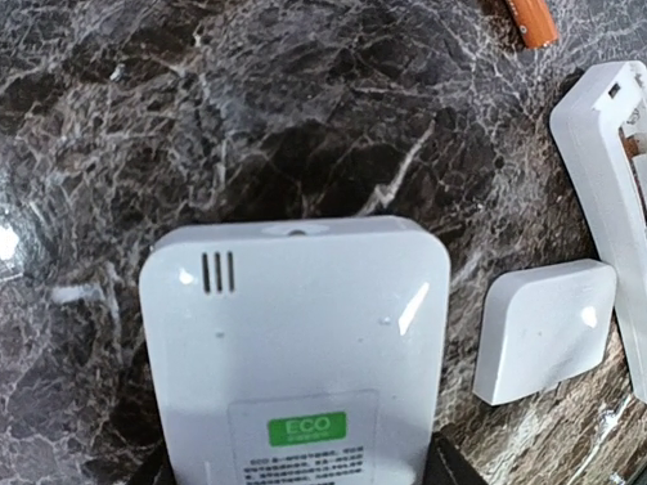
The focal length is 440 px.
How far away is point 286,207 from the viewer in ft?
0.303

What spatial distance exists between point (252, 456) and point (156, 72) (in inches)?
3.05

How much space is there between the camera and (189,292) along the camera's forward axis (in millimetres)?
69

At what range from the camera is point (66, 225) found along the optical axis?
0.077 metres

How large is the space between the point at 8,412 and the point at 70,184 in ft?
0.184

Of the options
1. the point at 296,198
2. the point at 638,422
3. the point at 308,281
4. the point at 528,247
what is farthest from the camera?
the point at 638,422

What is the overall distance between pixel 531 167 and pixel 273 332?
87 mm

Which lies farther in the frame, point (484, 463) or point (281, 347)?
point (484, 463)

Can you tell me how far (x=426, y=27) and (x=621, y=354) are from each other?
151 millimetres

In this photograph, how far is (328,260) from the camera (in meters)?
0.072

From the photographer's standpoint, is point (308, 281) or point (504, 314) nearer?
point (308, 281)

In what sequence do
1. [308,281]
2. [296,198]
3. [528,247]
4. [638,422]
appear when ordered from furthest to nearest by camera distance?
[638,422] > [528,247] > [296,198] > [308,281]

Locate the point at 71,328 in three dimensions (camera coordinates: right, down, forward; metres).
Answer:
(-0.053, 0.019, 0.081)

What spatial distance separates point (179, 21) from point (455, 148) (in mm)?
70

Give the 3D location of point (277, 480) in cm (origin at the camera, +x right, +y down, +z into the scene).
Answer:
(-0.9, 4.9, 8.1)

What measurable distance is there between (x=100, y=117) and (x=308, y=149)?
0.043 metres

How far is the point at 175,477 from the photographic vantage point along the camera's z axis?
0.078 metres

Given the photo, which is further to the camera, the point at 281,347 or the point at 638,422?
the point at 638,422

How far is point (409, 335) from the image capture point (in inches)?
3.07

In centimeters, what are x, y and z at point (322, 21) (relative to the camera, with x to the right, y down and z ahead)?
(0.0, -4.8, 8.7)

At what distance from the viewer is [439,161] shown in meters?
0.103

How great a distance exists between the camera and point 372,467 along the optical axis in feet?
0.277

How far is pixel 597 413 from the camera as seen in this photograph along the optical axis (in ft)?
0.509
